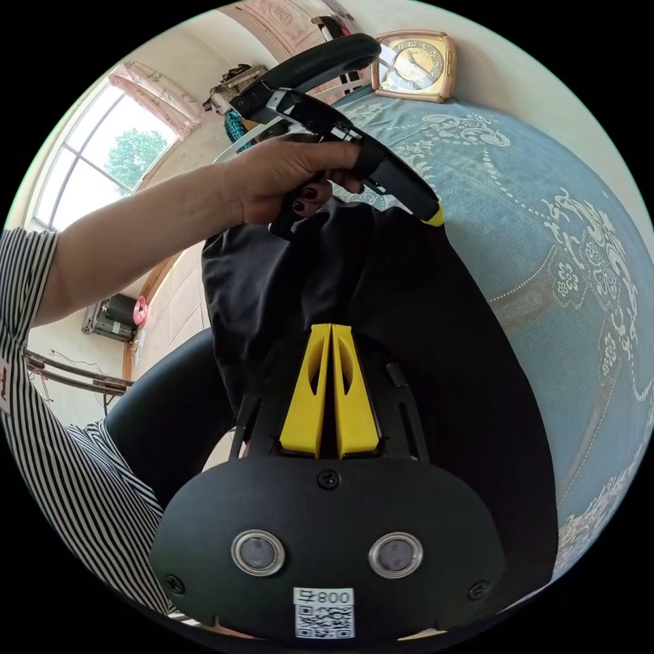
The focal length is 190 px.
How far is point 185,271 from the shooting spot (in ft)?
5.381

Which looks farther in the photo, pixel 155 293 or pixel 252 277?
pixel 155 293

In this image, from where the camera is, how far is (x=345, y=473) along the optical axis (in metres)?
0.045

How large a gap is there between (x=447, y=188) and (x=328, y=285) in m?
0.218

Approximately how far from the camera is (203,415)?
9.02 inches

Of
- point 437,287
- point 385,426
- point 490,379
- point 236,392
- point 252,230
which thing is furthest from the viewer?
point 252,230

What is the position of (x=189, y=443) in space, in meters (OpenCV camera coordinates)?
(-0.199, 0.161, 0.207)

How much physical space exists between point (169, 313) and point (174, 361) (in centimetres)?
192.9

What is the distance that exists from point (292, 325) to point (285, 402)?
0.128 metres

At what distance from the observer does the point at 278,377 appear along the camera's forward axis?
3.27 inches

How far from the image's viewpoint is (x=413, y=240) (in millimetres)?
166

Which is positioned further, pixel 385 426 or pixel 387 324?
pixel 387 324

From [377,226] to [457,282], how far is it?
100 millimetres

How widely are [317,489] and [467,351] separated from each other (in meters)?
0.149

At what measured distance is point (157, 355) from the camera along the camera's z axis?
151.5 cm

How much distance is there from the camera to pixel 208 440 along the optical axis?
0.234 metres

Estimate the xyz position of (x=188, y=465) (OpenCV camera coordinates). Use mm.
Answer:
(-205, 197, 197)

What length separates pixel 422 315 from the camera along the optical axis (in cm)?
15.0

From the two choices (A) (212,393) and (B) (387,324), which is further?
(A) (212,393)

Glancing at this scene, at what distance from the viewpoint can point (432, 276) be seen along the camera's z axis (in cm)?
15.5

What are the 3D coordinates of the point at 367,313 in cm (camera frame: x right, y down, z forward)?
(3.7, -1.7, 16.9)

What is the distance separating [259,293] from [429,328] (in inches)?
7.31

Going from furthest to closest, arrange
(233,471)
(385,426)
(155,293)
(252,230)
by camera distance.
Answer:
(155,293)
(252,230)
(385,426)
(233,471)
